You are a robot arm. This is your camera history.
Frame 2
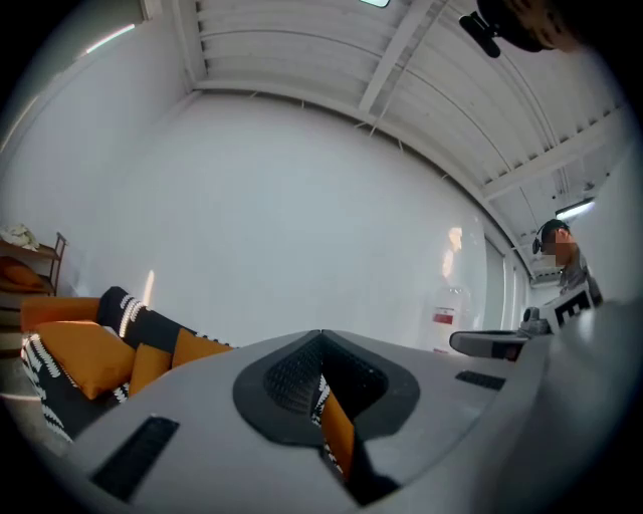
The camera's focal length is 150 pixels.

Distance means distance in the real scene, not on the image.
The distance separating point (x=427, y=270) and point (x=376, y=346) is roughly 52 inches.
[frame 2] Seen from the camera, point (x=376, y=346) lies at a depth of 3 inches.
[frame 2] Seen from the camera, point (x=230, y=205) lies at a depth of 34 inches.
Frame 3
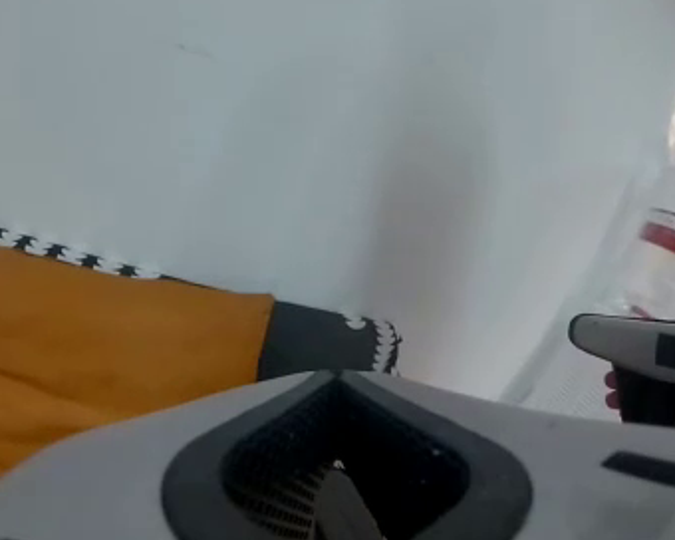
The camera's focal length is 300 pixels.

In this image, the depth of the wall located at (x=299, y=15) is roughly 14 inches.
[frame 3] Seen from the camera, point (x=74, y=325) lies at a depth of 13 inches.
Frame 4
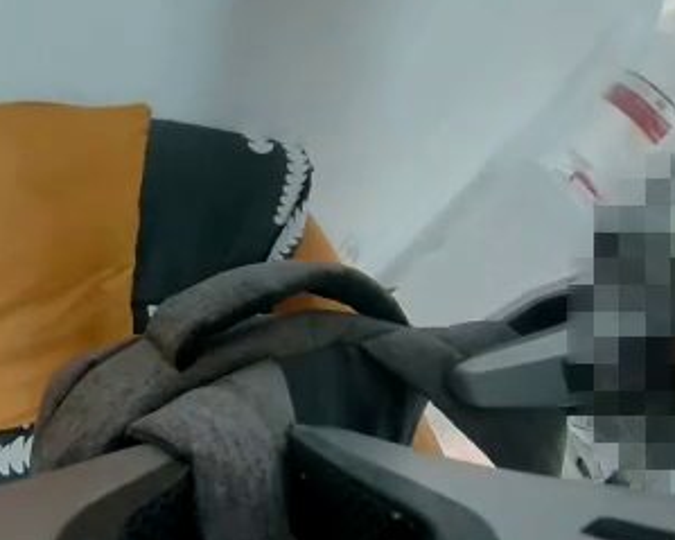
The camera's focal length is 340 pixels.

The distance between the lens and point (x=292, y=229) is 23 inches.
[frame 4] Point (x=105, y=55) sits 11 inches from the camera.
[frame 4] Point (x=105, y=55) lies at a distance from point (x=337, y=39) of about 12 inches.
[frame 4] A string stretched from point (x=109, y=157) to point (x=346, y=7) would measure 14 inches.
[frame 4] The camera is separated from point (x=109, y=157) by 11 inches.
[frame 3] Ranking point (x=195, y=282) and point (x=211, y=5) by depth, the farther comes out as point (x=195, y=282).
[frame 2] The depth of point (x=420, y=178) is 52 inches.
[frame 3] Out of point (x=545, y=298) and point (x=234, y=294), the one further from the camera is point (x=545, y=298).
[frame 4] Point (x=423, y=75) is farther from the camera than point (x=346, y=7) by 7 inches.
